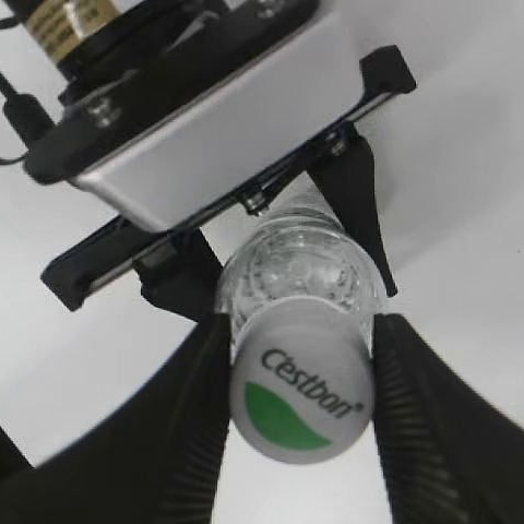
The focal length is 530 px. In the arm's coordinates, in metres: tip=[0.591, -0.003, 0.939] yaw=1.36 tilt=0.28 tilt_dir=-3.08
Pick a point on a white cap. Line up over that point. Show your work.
White cap: pixel (301, 399)
Spot straight below the gripper: (304, 354)
Error right in the image ≈ 0.000 m
Error up in the image ≈ -0.002 m
Image right, in the arm's axes = (cos(yaw), sin(yaw)) = (cos(1.36), sin(1.36)) = (0.209, 0.978)
Image up, in the arm's axes = (-sin(yaw), cos(yaw)) = (-0.978, 0.209)
Move = error right × image right + error up × image up = 0.000 × (0.209, 0.978) + (-0.002) × (-0.978, 0.209) = (0.002, 0.000) m
Target = tip + move = (0.591, -0.003) + (0.002, 0.000) = (0.593, -0.003) m
Length of the move = √(0.002² + 0.000²) = 0.002 m
Lined up already (within 0.02 m)? 0.002 < 0.02, so yes
